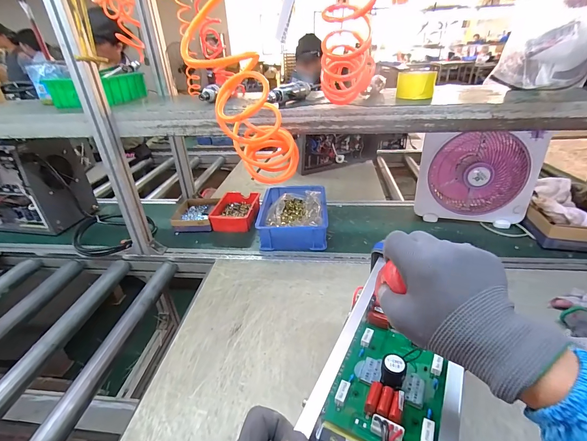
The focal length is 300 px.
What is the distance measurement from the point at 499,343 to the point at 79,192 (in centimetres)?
133.9

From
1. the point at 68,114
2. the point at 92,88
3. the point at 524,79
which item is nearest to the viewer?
the point at 524,79

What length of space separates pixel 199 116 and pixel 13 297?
2.528 ft

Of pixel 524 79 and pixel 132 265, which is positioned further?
pixel 132 265

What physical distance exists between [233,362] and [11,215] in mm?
1123

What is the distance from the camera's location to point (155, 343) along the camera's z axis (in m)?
0.984

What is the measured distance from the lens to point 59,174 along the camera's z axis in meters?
0.999

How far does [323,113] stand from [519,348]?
1.974 ft

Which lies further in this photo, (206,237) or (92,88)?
(206,237)

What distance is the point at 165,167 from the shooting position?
1758 mm

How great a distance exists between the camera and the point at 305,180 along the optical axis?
140.2 centimetres

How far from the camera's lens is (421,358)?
347 mm

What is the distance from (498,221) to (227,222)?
34.97 inches

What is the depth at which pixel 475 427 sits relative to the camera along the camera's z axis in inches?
18.10

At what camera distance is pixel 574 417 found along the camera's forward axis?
175 millimetres

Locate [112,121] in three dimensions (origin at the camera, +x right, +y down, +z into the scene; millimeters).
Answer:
(-443, -243, 734)

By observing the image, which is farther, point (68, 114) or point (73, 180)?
point (73, 180)

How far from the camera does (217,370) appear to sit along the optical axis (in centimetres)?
57.1

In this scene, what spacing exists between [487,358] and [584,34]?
1.914 feet

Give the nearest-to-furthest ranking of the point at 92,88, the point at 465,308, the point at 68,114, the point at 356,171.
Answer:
the point at 465,308 → the point at 92,88 → the point at 68,114 → the point at 356,171

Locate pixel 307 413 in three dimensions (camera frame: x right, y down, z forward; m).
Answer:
(0.013, 0.172, 0.267)

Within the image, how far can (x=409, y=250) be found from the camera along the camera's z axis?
24.7 centimetres

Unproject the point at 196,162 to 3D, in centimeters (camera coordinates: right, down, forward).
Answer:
(-60.0, -35.8, 185.2)
